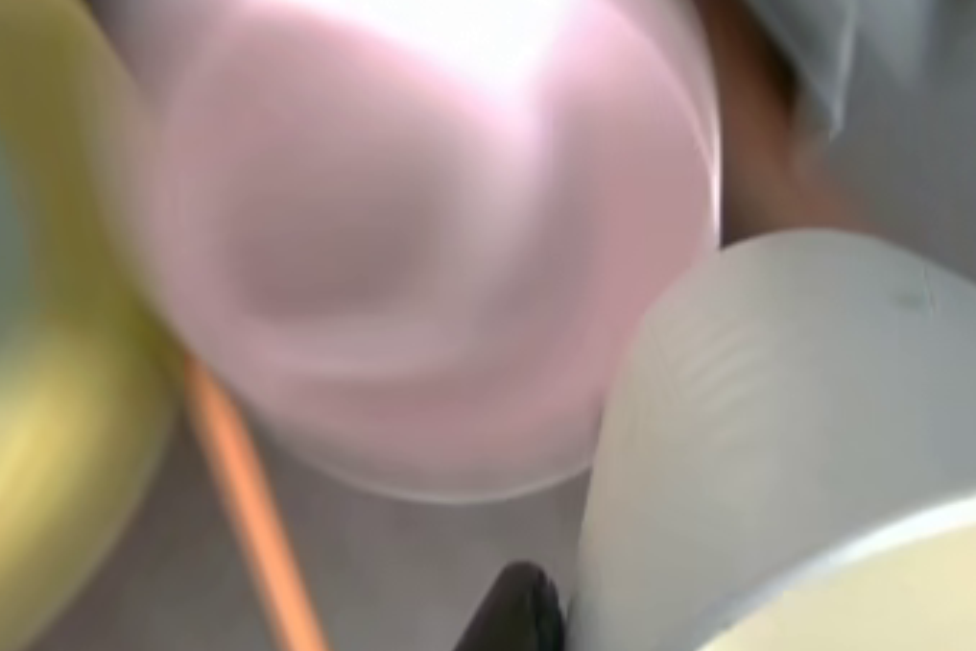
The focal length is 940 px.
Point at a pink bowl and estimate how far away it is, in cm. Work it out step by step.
Position in the image: (416, 136)
Endpoints: (113, 168), (715, 119)
Apparent size = sqrt((715 - 113)^2 + (168 - 119)^2) = 604 px
Real size: about 13.9 cm
Depth = focal length * real size / apparent size = 940 * 13.9 / 604 = 21.6 cm
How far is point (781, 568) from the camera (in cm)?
6.5
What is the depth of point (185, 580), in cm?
20.8
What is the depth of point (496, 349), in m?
0.239
